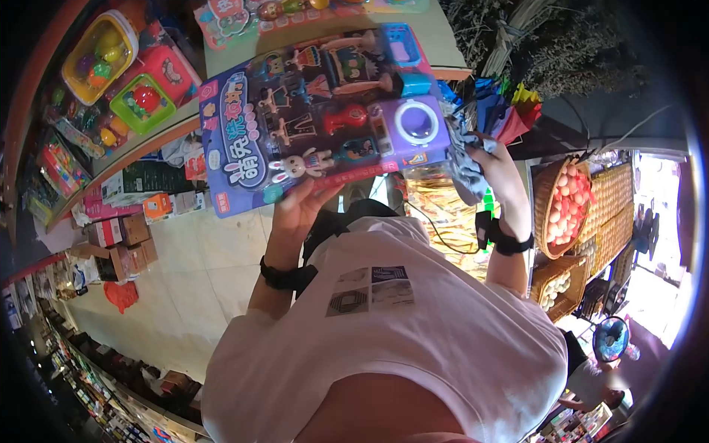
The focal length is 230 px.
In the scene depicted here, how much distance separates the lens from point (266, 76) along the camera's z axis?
0.307 metres

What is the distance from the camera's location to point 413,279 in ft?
0.882

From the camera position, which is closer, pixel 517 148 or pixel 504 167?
pixel 504 167

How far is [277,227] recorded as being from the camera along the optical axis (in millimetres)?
344

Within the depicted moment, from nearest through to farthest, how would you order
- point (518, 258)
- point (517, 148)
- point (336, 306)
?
point (336, 306) < point (518, 258) < point (517, 148)

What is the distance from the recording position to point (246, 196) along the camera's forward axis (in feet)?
1.120

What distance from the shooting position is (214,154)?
0.331 metres

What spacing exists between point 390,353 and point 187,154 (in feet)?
3.422

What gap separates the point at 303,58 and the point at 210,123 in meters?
0.199

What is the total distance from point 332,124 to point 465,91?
693mm

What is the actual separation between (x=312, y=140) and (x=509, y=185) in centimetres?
29.6

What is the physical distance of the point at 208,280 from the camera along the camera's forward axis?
1.481m

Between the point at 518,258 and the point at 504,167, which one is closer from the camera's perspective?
the point at 504,167

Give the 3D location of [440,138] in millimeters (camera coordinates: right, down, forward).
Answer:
(137, -130, 332)

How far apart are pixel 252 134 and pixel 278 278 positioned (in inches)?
9.12

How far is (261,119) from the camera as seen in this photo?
1.056 feet

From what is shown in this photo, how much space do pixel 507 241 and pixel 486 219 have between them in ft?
0.184

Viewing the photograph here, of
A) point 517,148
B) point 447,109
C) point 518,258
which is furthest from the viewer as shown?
point 517,148

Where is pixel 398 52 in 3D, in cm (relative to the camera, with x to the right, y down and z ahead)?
(8.2, -29.8, 32.3)

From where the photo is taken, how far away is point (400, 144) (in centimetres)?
32.5

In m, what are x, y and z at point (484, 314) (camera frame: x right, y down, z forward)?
(0.135, 0.096, 0.197)

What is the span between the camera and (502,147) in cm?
27.3

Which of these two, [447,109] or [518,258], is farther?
[447,109]
